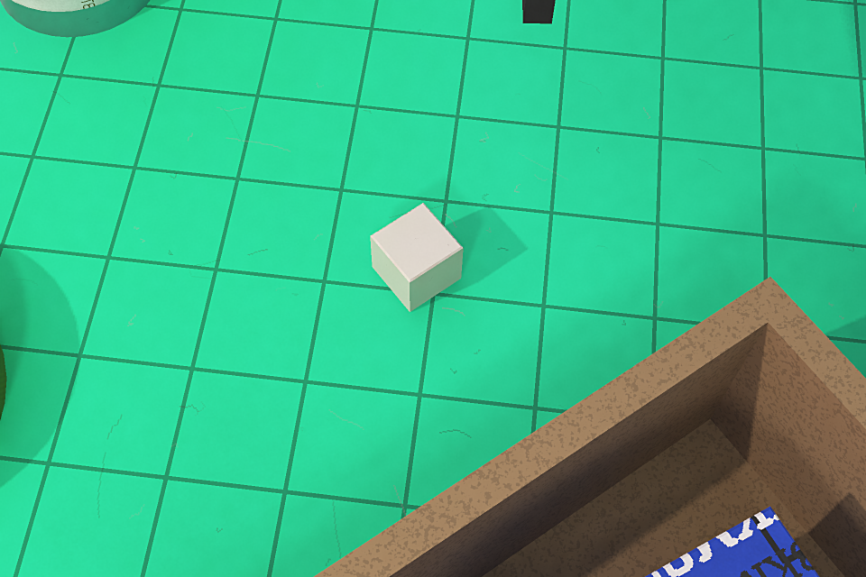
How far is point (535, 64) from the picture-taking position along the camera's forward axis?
1.518 feet

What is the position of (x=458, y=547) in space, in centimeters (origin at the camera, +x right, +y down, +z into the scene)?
(0.7, 7.0, 31.1)

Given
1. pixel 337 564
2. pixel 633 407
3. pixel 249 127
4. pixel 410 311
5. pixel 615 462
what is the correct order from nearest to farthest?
pixel 337 564 < pixel 633 407 < pixel 615 462 < pixel 410 311 < pixel 249 127

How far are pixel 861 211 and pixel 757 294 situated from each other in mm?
127

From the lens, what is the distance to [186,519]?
372 mm

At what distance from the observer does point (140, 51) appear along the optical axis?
46.3 centimetres

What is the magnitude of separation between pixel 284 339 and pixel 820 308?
0.623 feet

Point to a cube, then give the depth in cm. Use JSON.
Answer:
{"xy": [416, 256], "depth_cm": 39.4}

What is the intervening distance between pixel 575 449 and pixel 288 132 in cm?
19.7

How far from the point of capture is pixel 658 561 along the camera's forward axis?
1.197 ft

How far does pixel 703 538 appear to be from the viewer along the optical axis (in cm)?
36.9

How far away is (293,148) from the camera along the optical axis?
44.2 cm

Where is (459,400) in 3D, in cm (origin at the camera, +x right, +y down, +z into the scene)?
(0.9, 3.8, 39.3)

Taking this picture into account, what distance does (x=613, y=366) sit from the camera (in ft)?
1.31

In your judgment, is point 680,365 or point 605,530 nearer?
point 680,365

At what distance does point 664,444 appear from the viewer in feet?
1.23

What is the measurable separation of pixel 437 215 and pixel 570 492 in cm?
12.8

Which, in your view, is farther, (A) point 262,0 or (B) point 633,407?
(A) point 262,0
